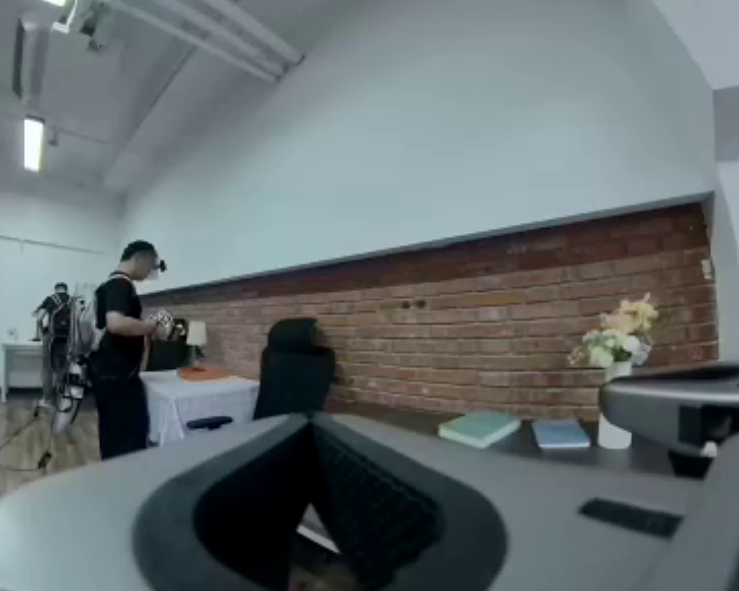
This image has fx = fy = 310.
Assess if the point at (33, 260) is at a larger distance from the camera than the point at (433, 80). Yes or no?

Yes.

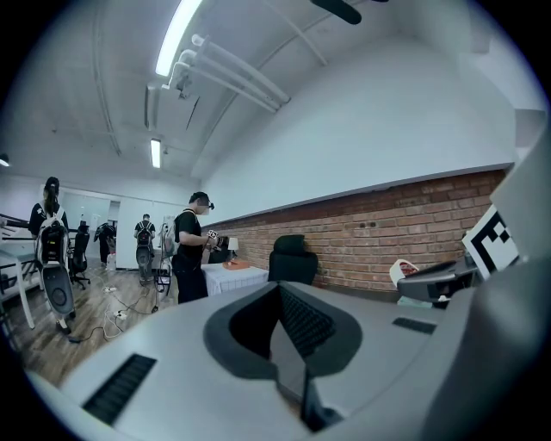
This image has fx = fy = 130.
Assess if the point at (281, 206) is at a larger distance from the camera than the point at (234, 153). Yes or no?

No.

